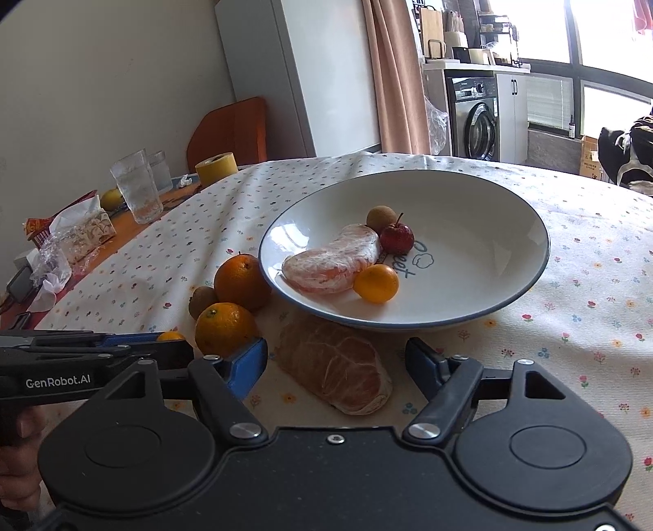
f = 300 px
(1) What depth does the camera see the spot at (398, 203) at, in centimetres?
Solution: 27.6
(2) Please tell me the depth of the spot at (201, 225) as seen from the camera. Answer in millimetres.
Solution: 376
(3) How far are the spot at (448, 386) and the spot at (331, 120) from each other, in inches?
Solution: 41.9
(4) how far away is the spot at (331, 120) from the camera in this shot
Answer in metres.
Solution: 0.979
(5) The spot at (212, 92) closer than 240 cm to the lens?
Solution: Yes
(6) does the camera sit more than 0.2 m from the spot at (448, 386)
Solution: No
